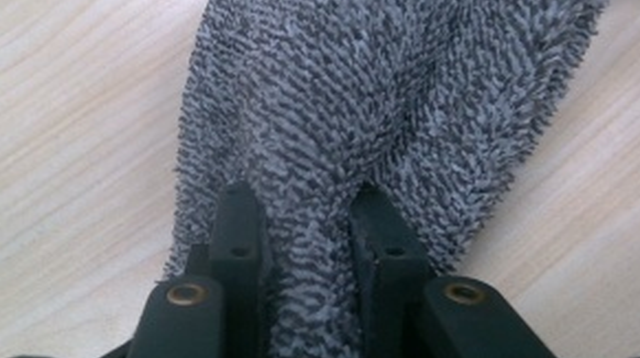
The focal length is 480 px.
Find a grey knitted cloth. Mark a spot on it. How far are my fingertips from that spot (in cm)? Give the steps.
Where the fingertips would meet: pixel (293, 220), depth: about 11.4 cm
Grey knitted cloth: pixel (394, 36), depth: about 9.5 cm
Forward = object depth - fingertip depth = 9.5 - 11.4 = -1.9 cm
Right of the fingertips: about 1.9 cm
Down from the fingertips: about -3.8 cm
Total distance = sqrt(forward^2 + right^2 + down^2) = sqrt((-1.9)^2 + 1.9^2 + (-3.8)^2) = 4.7 cm
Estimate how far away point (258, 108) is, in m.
0.09
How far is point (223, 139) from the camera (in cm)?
12.5
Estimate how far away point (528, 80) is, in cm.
9.5
